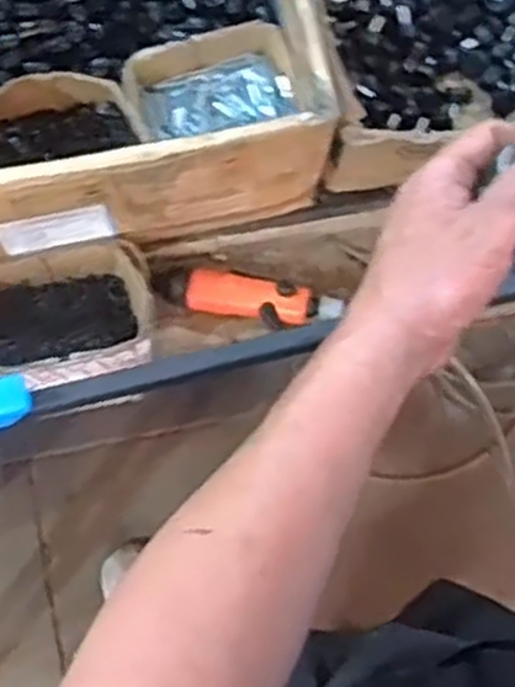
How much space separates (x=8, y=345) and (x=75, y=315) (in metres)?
0.074

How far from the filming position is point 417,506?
157.0 centimetres

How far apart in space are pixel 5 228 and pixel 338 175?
33.0 centimetres

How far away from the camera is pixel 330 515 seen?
46.5 cm

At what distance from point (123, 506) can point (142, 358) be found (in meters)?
0.729

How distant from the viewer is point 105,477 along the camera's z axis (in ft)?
4.936

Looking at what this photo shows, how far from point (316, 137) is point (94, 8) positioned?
323mm

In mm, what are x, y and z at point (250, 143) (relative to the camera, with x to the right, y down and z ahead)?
(-6, -165, 771)

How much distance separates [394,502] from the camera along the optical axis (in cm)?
156.7

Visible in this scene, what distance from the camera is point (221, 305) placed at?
92.4 cm

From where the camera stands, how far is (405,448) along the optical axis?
159.6 centimetres

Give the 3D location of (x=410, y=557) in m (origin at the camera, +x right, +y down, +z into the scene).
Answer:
(0.245, 0.342, 1.566)

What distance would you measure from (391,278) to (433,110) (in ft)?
1.733

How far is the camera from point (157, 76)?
2.979ft

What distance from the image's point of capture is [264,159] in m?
0.810

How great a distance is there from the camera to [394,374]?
1.565 ft

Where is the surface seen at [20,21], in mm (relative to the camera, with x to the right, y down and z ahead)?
(-241, -328, 932)
